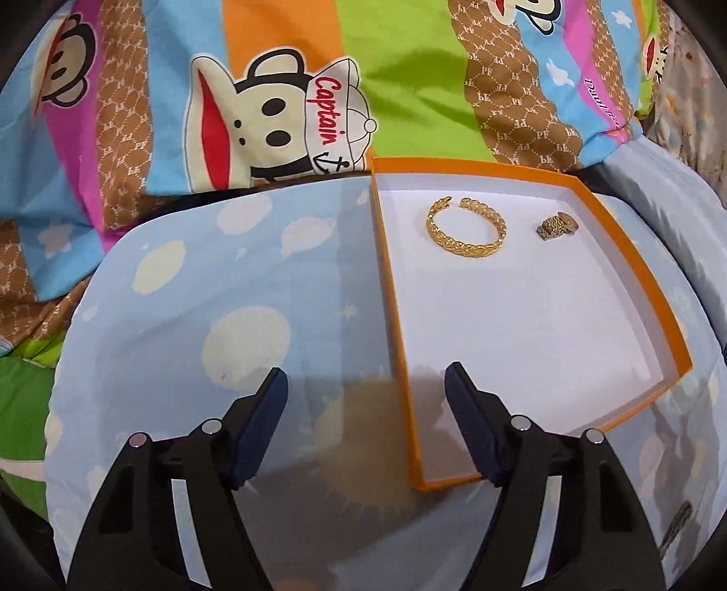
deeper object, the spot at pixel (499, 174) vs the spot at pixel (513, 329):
The spot at pixel (499, 174).
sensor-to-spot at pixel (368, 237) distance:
179 mm.
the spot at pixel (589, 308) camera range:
143 mm.
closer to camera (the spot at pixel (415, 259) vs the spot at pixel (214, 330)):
The spot at pixel (214, 330).
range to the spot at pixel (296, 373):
128 mm.
